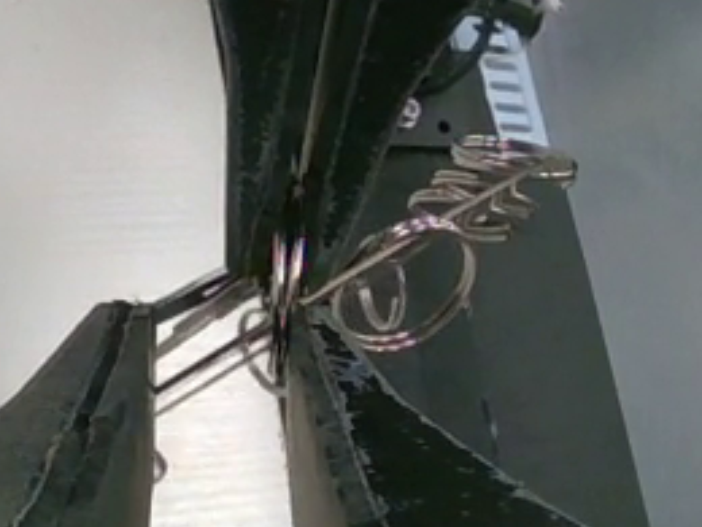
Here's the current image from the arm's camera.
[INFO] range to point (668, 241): 0.57 meters
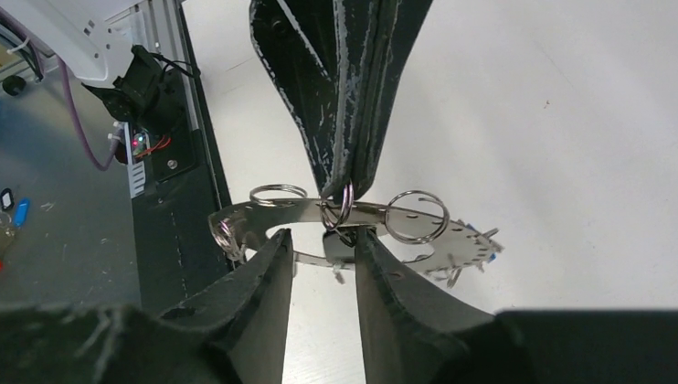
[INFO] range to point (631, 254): 0.40 meters
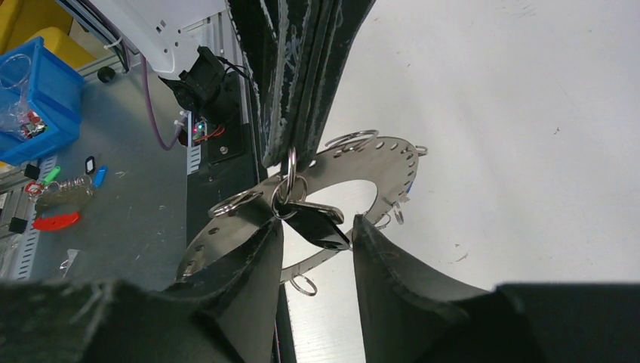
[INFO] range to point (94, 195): 0.63 meters
